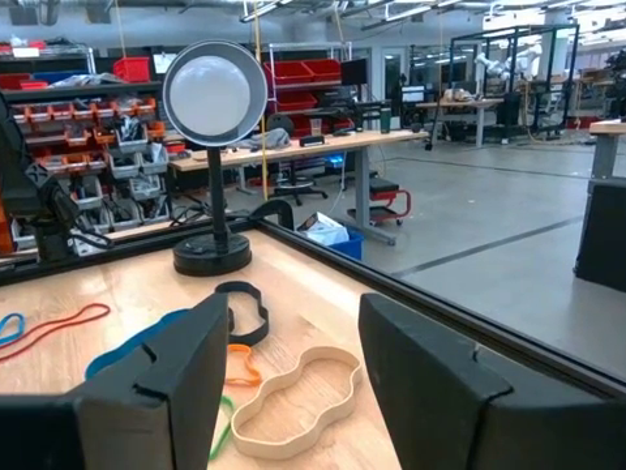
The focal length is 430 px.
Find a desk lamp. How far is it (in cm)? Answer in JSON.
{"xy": [215, 82], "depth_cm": 49.1}
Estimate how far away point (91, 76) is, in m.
2.084
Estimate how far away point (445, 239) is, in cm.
284.4
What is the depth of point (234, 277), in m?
0.620
